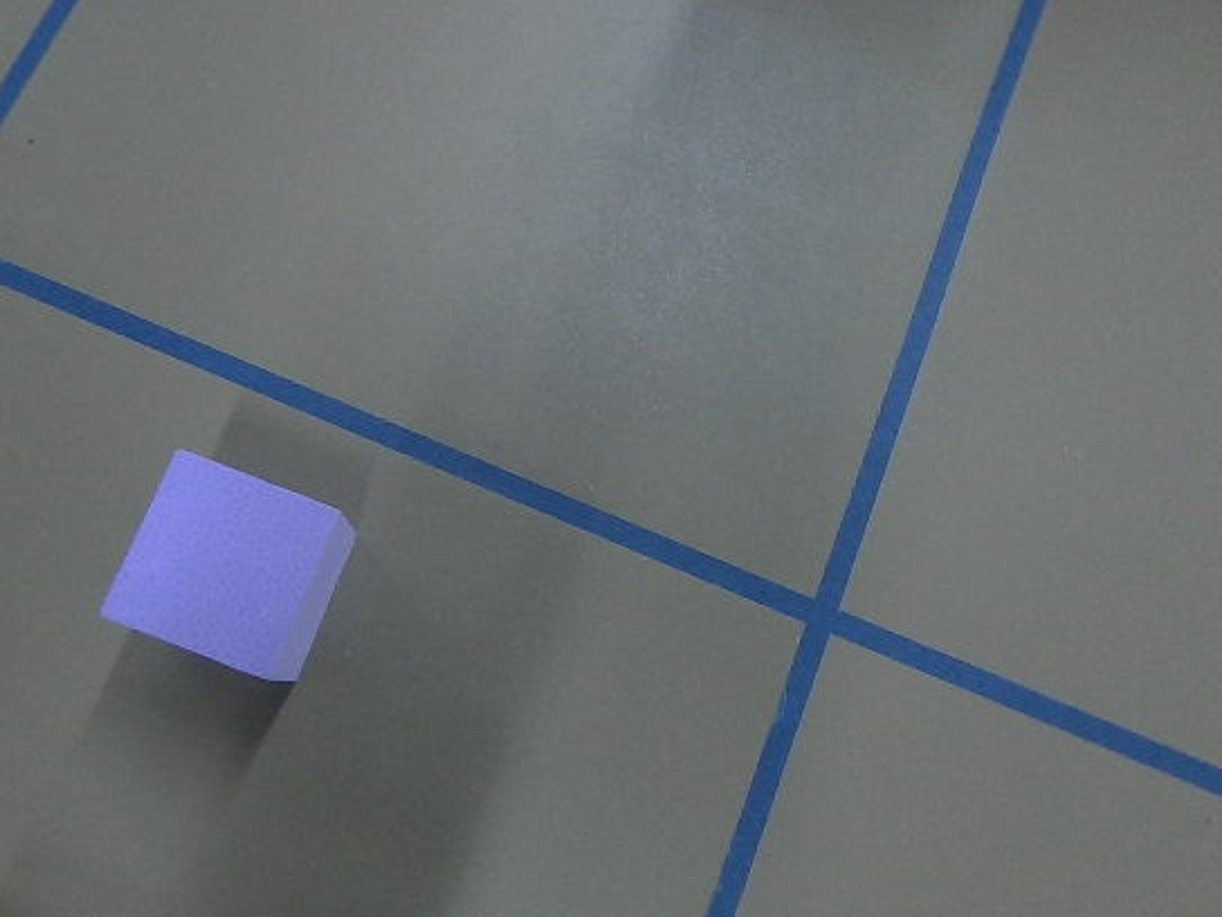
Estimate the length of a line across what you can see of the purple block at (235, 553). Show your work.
True span: about 5.9 cm
Edge pixels: (198, 651), (264, 482)
Apparent span = sqrt((264 - 198)^2 + (651 - 482)^2) = 181 px
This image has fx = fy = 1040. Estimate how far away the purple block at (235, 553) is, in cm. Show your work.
Depth = focal length * true span / apparent span = 1040 * 5.9 / 181 = 33.9 cm
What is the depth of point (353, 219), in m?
0.442
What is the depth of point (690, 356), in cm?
43.3
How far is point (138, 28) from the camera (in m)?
0.460
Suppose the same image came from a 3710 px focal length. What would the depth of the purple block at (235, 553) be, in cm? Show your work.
Depth = focal length * true span / apparent span = 3710 * 5.9 / 181 = 120.9 cm
